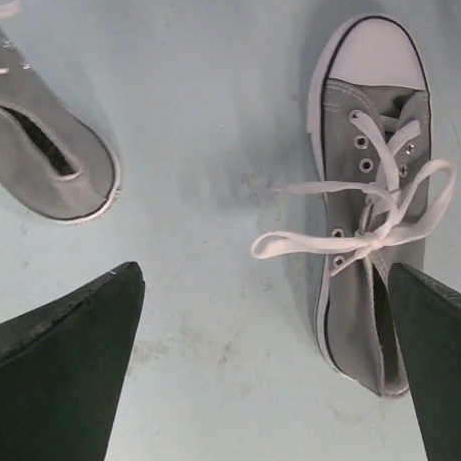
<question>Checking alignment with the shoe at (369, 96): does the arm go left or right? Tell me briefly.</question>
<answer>With the gripper as reference, the shoe at (369, 96) sits to the right.</answer>
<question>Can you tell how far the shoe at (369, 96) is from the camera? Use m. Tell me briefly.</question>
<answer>The range from the camera to the shoe at (369, 96) is 0.281 m.</answer>
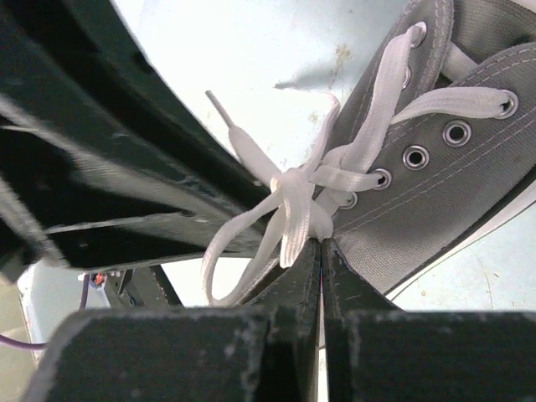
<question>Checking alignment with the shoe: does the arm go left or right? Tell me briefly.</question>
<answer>With the gripper as reference, the shoe sits to the right.</answer>
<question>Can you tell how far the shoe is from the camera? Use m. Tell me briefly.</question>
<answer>The range from the camera to the shoe is 0.116 m.</answer>
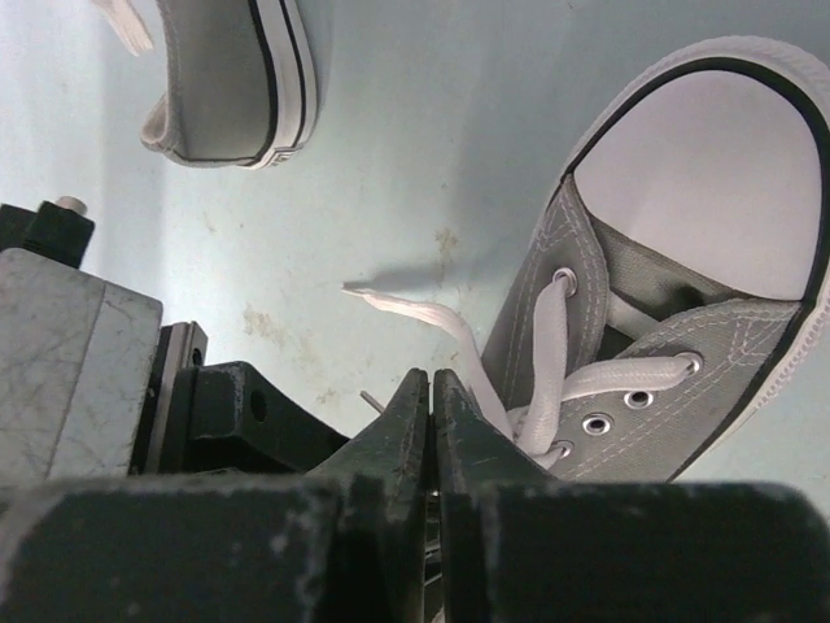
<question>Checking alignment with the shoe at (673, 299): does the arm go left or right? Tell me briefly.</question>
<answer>With the gripper as reference, the shoe at (673, 299) sits to the right.</answer>
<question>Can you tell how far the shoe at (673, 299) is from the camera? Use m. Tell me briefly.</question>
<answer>The range from the camera to the shoe at (673, 299) is 0.158 m.</answer>
